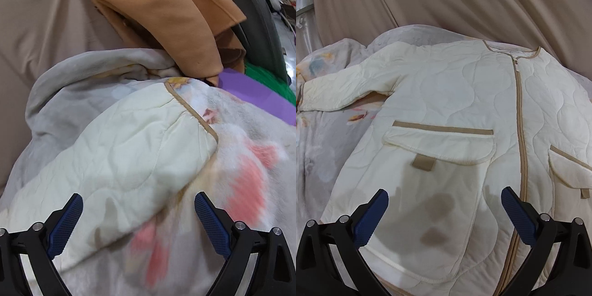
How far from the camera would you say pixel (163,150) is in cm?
12.5
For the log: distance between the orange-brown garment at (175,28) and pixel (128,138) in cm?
19.3
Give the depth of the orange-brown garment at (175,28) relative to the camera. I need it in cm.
17.9
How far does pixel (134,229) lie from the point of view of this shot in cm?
10.9
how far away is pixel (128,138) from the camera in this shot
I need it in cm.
14.7
